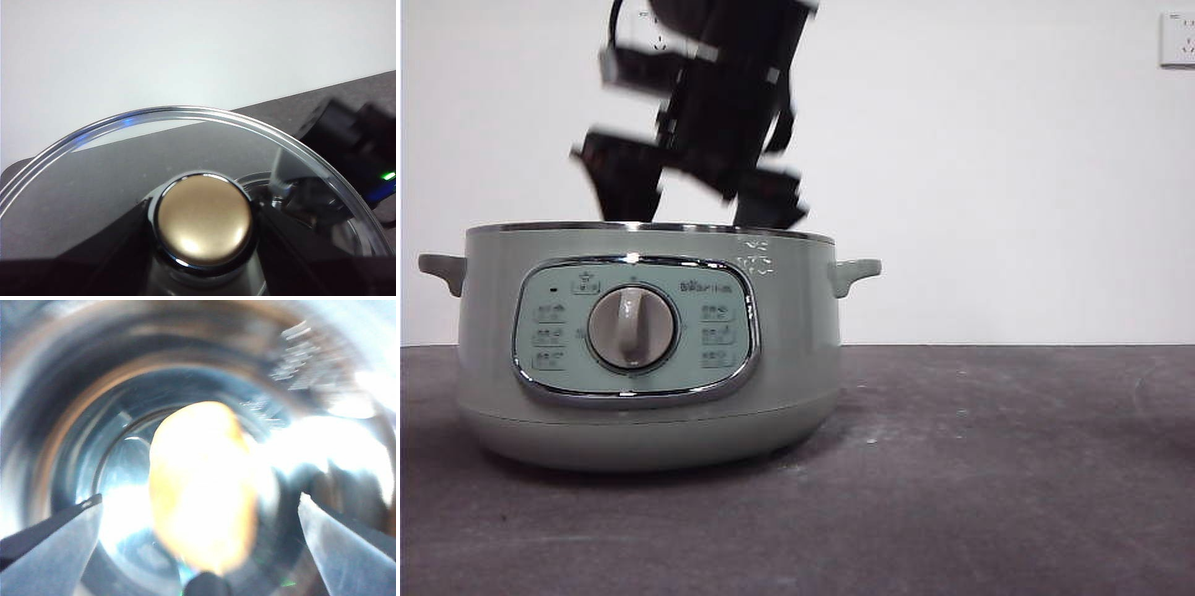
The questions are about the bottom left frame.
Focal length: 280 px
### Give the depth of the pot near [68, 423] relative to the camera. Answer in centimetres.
17.9 centimetres

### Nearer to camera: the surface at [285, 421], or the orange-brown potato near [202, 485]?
the orange-brown potato near [202, 485]

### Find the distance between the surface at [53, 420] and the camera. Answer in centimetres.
17.0 centimetres

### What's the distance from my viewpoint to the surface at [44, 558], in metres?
0.076 metres

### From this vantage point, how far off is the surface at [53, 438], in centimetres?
17.6 centimetres

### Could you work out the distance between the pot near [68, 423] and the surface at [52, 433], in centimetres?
1.1 centimetres

